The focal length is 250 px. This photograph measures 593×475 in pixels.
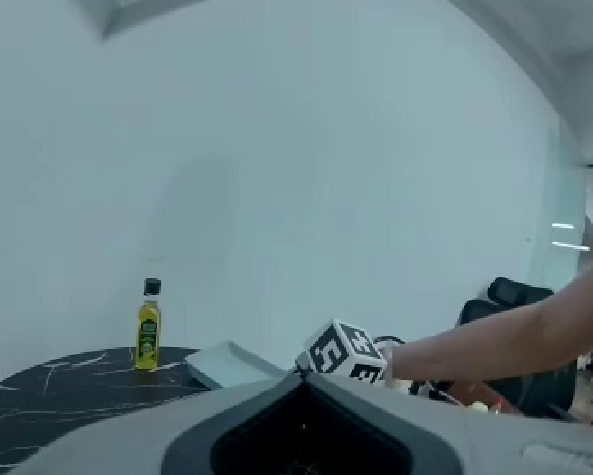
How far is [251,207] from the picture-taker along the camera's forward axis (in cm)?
82.1

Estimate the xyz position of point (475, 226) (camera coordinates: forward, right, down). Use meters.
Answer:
(1.097, 0.918, -0.066)

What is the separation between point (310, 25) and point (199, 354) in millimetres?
1170

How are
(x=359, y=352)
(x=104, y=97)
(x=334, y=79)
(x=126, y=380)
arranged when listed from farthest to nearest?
(x=334, y=79)
(x=104, y=97)
(x=126, y=380)
(x=359, y=352)

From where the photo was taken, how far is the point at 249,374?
565 mm

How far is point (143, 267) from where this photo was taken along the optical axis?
29.53 inches

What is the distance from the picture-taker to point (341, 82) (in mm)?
851

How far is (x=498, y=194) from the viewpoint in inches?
44.47

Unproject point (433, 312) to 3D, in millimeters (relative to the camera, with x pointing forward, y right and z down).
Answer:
(1074, 668, 360)

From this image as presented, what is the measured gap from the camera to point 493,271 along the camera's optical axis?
1.179 m

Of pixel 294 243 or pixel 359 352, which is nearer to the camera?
pixel 359 352

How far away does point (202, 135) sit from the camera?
76.1 cm

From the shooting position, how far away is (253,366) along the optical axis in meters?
0.600

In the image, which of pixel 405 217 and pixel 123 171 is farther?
pixel 405 217

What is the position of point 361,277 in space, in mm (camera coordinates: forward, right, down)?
(946, 255, 158)

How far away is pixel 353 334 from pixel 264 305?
2.007ft

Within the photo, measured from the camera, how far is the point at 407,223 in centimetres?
97.6

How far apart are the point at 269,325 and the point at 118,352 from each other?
19.98 inches

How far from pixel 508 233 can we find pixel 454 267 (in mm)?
521

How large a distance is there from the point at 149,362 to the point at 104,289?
421 mm

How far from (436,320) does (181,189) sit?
1257 millimetres

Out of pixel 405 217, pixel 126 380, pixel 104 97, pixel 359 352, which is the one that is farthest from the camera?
pixel 405 217

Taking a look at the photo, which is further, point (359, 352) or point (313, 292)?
point (313, 292)
